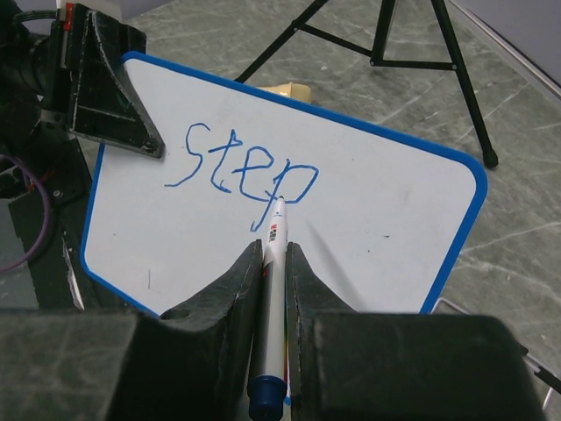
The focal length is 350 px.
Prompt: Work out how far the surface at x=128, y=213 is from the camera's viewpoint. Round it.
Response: It's roughly 12 inches from the lens.

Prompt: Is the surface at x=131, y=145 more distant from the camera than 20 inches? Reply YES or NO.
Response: NO

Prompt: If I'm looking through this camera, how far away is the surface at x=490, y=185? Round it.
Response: 20 inches or so.

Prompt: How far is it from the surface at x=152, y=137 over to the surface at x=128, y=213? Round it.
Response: roughly 3 inches

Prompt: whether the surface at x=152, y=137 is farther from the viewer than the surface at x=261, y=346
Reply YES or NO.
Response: YES

